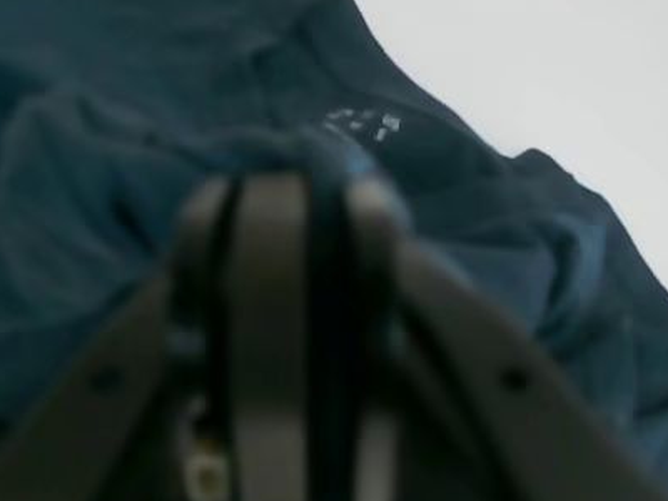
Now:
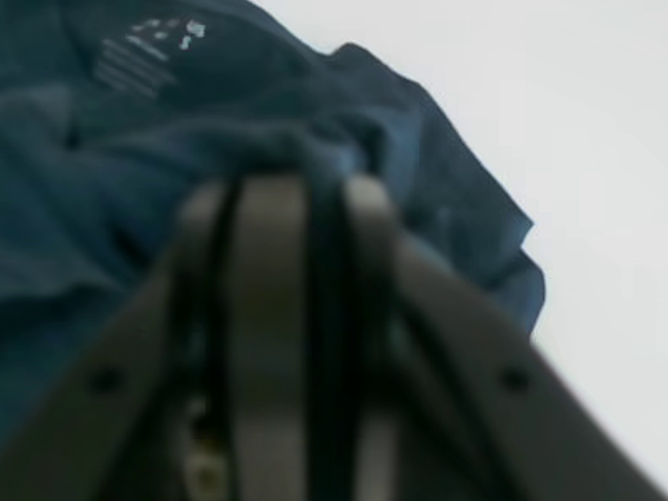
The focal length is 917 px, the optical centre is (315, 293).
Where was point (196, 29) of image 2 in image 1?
[391, 122]
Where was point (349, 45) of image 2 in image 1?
[533, 151]
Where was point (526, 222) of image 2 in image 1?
out of view
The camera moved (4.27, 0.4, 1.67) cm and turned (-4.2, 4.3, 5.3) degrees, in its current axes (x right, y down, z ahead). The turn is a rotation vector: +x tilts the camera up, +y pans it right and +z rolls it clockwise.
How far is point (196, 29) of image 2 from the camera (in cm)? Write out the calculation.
Same point in image 1: (391, 122)
Lens distortion: small
Without the rotation = (391, 122) rotated by (4.2, -4.3, -5.3) degrees = (303, 49)
Parallax in x = 303 - 196 = 107 px
Pixels from centre = 303 - 315 = -12 px
Depth = (focal length · move right - pixels from centre · move ahead) / parallax = (917 · 4.27 - (-12) · 1.67) / 107 = (3915.59 - (-20.04)) / 107 = 3935.63 / 107 = 36.8 cm
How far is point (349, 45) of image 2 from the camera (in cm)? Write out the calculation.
Same point in image 1: (533, 151)
Lens distortion: small
Without the rotation = (533, 151) rotated by (4.2, -4.3, -5.3) degrees = (447, 67)
Parallax in x = 447 - 349 = 98 px
Pixels from centre = 447 - 315 = 132 px
Depth = (focal length · move right - pixels from centre · move ahead) / parallax = (917 · 4.27 - 132 · 1.67) / 98 = (3915.59 - 220.44) / 98 = 3695.15 / 98 = 37.7 cm
